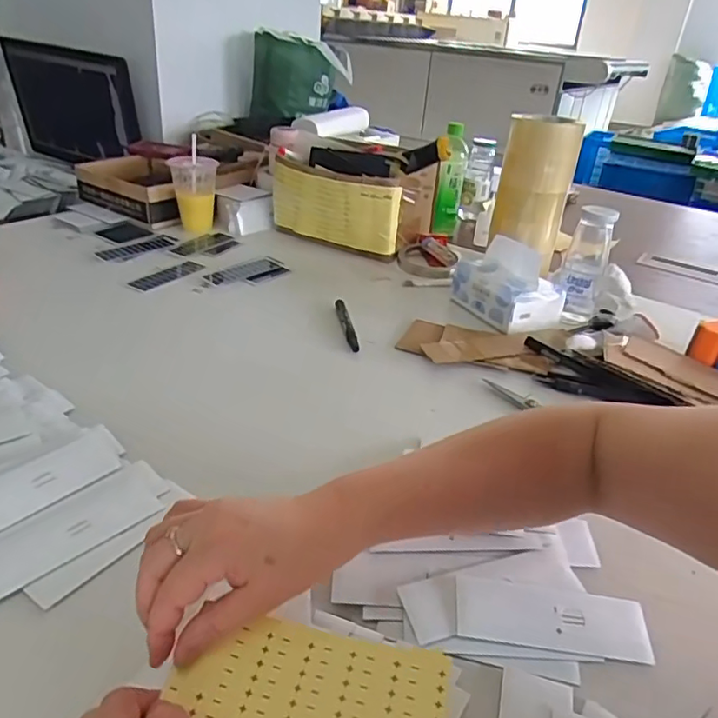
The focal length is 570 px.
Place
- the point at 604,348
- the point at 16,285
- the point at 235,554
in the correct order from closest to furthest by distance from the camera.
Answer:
1. the point at 235,554
2. the point at 604,348
3. the point at 16,285

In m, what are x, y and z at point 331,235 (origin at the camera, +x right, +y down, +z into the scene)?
(-0.048, -0.218, 1.010)

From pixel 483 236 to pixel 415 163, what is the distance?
0.21 metres

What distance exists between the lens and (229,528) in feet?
1.04

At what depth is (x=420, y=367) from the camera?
70.2 centimetres

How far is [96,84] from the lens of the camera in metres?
1.31

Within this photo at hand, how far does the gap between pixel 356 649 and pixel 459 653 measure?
96 millimetres

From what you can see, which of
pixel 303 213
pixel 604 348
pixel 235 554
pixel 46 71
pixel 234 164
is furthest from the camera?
pixel 46 71

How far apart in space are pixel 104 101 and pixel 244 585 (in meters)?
1.35

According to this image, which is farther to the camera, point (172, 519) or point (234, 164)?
point (234, 164)

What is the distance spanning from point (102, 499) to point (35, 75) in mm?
1368

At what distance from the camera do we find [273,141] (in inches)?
43.67

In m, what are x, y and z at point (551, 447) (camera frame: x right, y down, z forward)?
(0.127, 0.058, 0.378)

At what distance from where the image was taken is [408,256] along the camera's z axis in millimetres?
1010

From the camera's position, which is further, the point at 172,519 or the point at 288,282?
the point at 288,282

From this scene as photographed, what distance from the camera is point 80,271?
2.819 ft

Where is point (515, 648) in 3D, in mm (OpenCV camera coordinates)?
(106, 196, 389)

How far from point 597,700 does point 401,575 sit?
0.481 feet

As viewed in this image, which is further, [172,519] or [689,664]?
[689,664]

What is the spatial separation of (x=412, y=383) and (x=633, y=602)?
32.2 centimetres

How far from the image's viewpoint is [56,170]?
134.7 centimetres

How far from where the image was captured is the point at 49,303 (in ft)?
2.57

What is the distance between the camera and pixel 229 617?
321 mm
